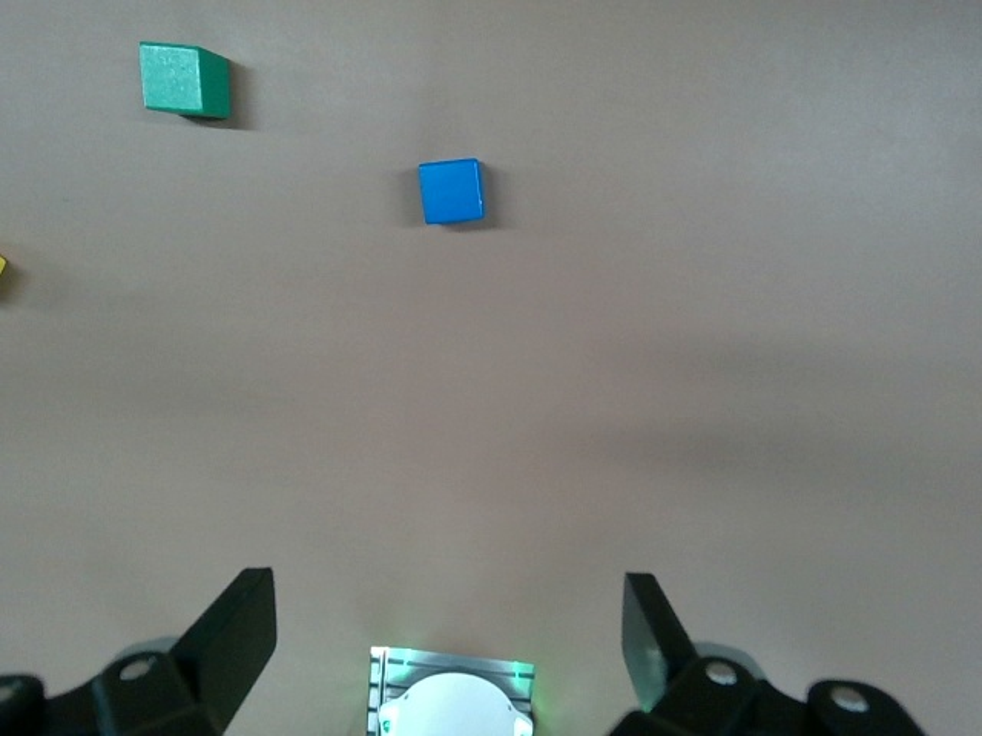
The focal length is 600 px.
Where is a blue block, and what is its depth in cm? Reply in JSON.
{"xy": [451, 190], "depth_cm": 49.5}
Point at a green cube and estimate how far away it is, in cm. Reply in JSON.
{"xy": [186, 77], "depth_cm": 47.2}
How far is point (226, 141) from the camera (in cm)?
53.3
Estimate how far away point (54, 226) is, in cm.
56.2
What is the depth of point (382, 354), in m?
0.591
